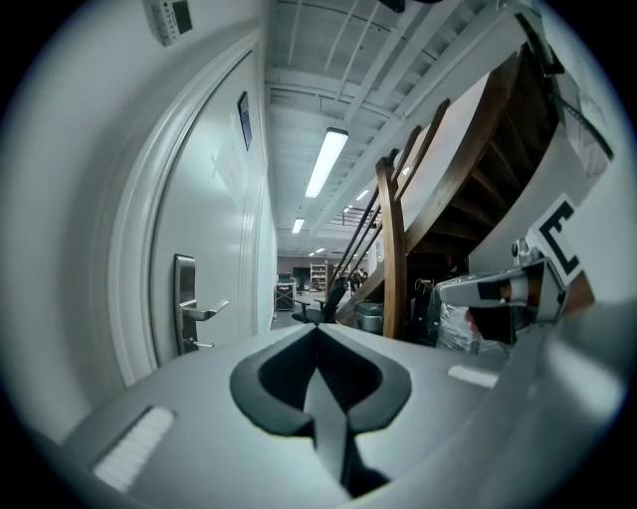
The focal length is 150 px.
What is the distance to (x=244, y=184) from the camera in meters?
0.673

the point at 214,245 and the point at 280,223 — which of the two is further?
the point at 280,223

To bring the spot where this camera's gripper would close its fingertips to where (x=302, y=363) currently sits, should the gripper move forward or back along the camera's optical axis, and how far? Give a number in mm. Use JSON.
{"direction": "back", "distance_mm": 26}

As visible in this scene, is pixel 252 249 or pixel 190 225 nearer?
pixel 190 225

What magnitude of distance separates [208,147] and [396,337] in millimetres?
1631

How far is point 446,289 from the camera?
142 mm

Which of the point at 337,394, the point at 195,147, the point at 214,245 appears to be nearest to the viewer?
the point at 337,394

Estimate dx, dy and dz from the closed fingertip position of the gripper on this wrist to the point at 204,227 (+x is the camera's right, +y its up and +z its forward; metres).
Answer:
(-0.308, 0.131, 0.238)

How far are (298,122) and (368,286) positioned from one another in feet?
6.455

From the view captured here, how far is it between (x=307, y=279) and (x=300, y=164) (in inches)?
112.79

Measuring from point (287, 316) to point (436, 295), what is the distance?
2893mm

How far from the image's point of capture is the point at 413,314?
1467 millimetres

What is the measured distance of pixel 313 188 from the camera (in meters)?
1.805

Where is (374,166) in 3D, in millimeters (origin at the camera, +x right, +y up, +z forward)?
(660, 1014, 1497)

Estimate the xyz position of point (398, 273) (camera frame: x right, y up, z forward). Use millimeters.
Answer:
(706, -156, 1195)

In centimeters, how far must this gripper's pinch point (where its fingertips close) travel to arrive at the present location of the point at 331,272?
293.1

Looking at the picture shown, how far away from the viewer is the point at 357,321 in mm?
1665

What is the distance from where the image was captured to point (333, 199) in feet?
8.263

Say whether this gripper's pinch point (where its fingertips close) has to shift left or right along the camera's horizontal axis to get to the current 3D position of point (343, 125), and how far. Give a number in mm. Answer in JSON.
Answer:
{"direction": "right", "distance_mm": 215}

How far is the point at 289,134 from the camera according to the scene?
1.296 meters

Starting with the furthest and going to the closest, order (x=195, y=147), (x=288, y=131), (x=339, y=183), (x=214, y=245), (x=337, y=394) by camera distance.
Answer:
(x=339, y=183)
(x=288, y=131)
(x=214, y=245)
(x=195, y=147)
(x=337, y=394)

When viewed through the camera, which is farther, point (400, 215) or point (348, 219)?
point (348, 219)

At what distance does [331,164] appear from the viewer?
4.457 ft

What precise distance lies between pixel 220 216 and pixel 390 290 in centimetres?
131.6

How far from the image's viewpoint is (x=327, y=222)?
3.338 m

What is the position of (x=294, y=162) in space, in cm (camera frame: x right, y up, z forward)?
(-28.5, 119.9, 174.1)

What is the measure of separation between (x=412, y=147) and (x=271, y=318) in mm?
3162
